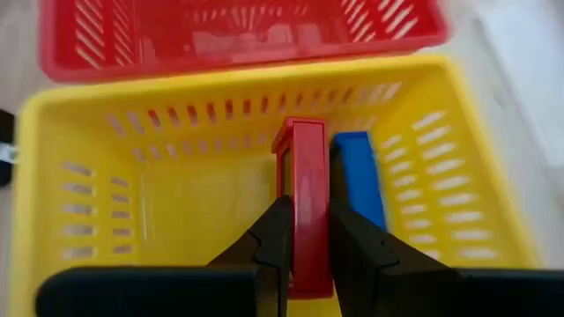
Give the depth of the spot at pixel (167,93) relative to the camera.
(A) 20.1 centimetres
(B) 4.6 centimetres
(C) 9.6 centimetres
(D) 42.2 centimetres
C
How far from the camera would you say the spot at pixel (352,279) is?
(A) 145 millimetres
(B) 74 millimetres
B
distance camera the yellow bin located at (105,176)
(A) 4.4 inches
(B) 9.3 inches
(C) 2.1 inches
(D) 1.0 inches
A
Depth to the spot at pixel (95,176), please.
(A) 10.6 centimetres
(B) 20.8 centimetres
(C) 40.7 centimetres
A
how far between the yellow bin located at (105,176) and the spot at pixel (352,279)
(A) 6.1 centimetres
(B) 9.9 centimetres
B
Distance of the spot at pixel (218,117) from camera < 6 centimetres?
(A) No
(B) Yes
A
